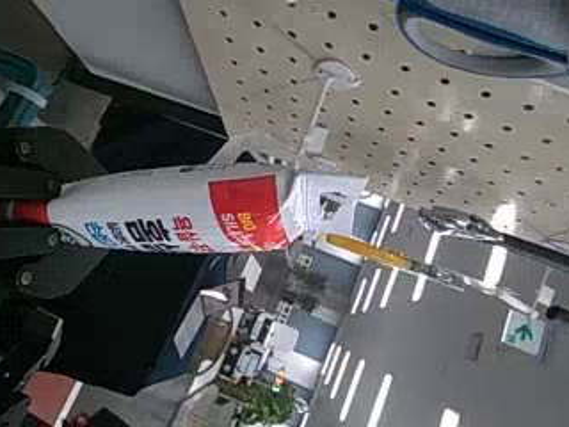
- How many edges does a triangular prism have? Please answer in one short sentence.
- A triangular prism has nine edges.
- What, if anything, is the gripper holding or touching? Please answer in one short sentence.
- The gripper is holding a white tube with a red cap by its capped end.
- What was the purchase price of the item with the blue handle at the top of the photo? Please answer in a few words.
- Cannot be determined from the photo
- Of the two, the spot at pixel x=448, y=146 and the spot at pixel x=541, y=127, which one is farther back?
- The spot at pixel x=448, y=146.
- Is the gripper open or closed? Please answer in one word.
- Closed
- Depth estimate for the spot at pixel x=457, y=321, please.
- 126.5 inches.
- So how far away from us is the tube seen at x=180, y=214 in this picture?
- 3.7 inches.
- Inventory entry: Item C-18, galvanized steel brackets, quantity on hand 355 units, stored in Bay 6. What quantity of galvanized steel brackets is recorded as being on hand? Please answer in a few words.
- 355 units
